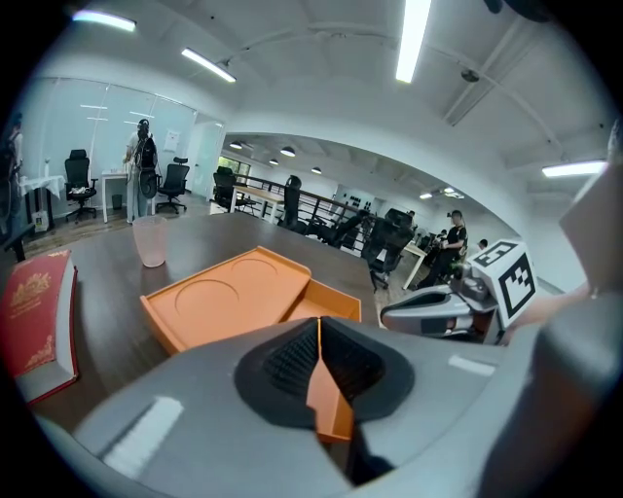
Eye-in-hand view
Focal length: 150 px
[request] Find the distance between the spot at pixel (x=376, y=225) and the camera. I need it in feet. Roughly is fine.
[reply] ~6 ft.
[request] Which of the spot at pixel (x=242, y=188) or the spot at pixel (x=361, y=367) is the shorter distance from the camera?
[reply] The spot at pixel (x=361, y=367).
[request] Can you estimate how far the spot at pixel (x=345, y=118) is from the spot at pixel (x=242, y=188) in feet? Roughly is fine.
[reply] ~8 ft.
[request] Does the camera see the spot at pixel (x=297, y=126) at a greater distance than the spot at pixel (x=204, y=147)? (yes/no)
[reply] No.
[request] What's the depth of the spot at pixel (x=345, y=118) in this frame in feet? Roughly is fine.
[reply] ~7 ft.
